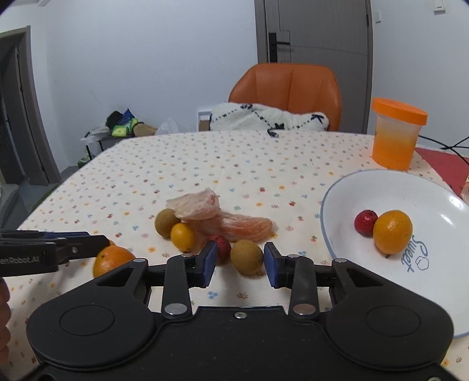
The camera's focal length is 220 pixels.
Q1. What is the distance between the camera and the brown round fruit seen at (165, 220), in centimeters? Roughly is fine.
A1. around 20 cm

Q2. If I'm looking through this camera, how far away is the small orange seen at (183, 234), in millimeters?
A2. around 187 mm

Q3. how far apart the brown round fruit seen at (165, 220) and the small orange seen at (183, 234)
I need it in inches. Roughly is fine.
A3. around 1 in

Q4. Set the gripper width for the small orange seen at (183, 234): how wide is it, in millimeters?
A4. around 25 mm

